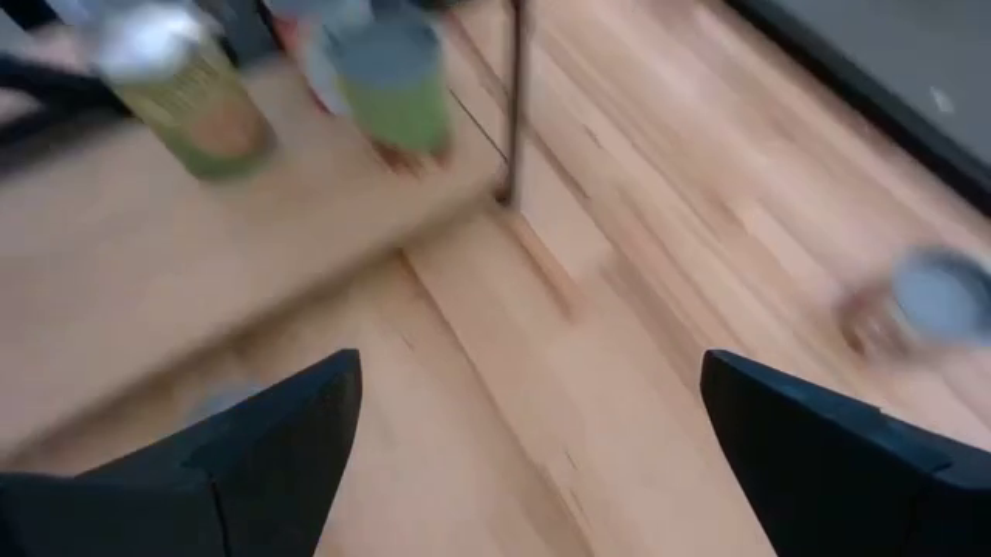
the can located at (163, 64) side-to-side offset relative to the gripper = left: 19.0 centimeters
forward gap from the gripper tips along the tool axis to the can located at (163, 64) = 20.0 centimeters
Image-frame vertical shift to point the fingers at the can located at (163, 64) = up
